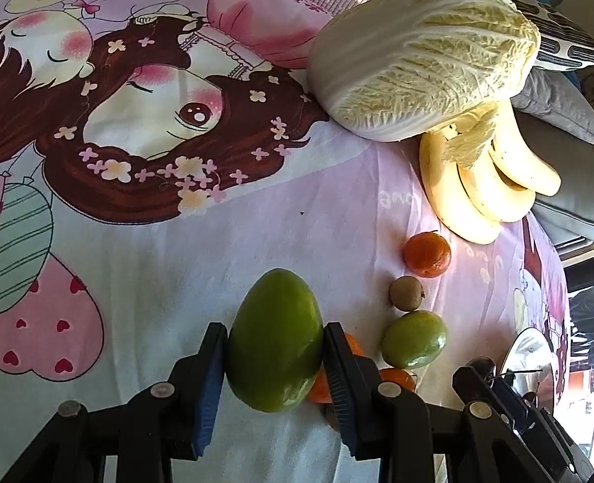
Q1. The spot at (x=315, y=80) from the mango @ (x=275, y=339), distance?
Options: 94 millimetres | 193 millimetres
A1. 193 millimetres

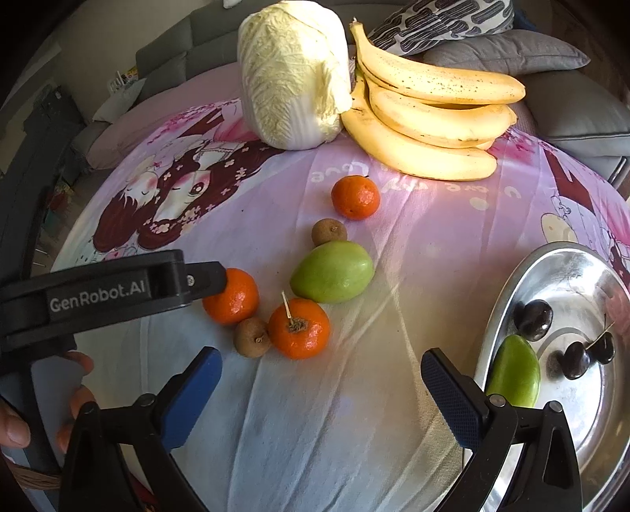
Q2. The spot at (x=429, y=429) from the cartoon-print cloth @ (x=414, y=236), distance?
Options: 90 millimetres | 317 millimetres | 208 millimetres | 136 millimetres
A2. 136 millimetres

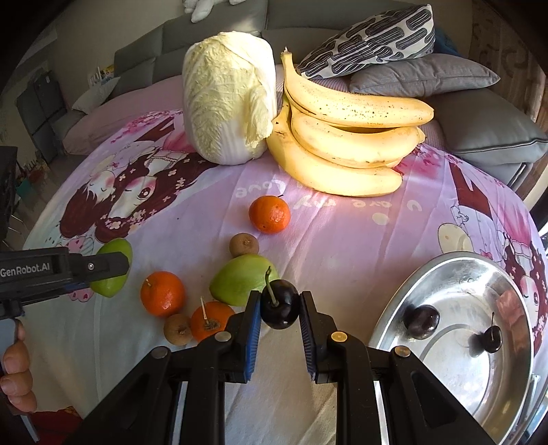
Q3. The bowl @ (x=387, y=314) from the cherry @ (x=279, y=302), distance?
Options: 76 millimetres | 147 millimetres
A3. 76 millimetres

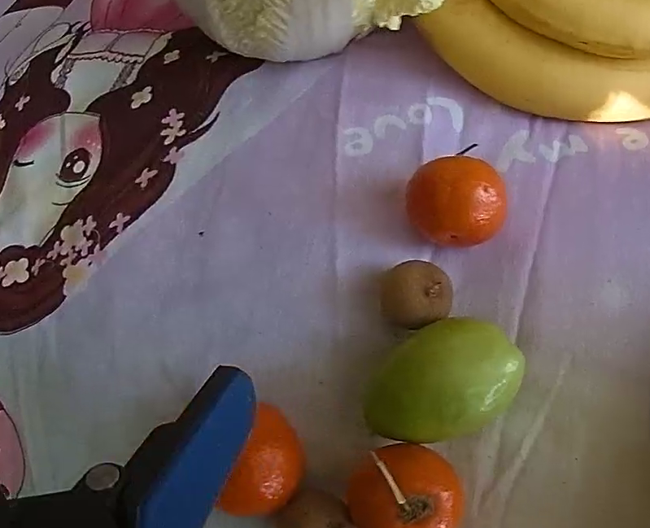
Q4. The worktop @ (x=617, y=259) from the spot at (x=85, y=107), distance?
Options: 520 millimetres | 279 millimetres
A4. 279 millimetres

